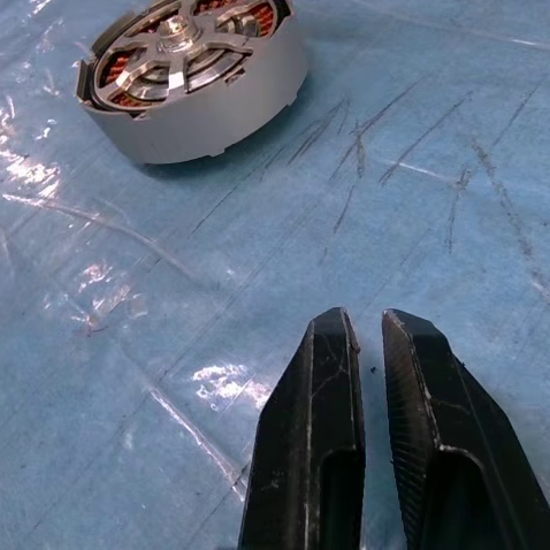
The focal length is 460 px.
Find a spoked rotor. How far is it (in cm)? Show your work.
Pixel: (183, 50)
Edges: (77, 81), (304, 81)
Size in pixels = 304 - 77 = 227 px
Physical size ~ 9.3 cm
Depth = focal length * physical size / size in pixels = 460 * 9.3 / 227 = 18.8 cm
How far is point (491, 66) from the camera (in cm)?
16.5
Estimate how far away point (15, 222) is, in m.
0.20
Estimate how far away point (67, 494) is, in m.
0.12
